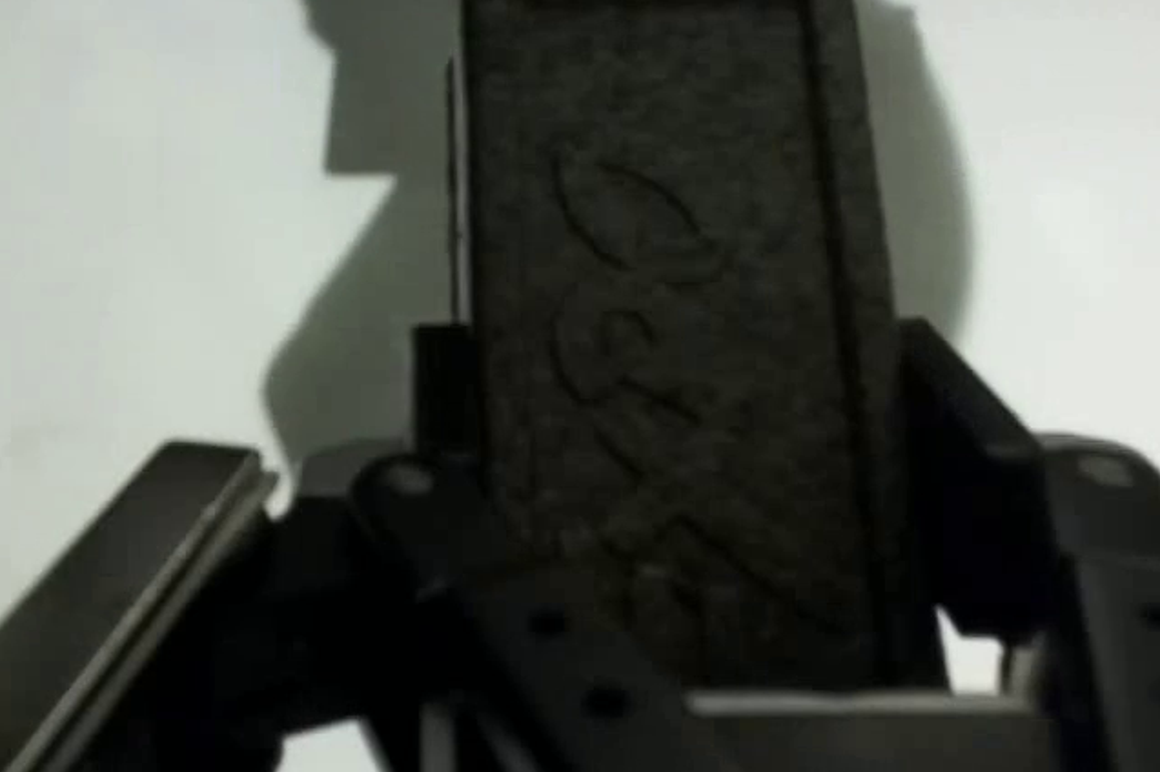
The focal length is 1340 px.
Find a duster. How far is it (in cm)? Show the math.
Location: (685, 104)
Edge pixels: (476, 354), (893, 299)
Size in pixels = √((893 − 476)² + (354 − 299)²) = 421 px
Physical size ≈ 4.9 cm
Distance = focal length × physical size ÷ size in pixels = 1340 × 4.9 ÷ 421 = 15.6 cm
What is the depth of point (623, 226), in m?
0.159
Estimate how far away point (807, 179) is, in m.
0.162
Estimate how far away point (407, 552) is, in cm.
11.0
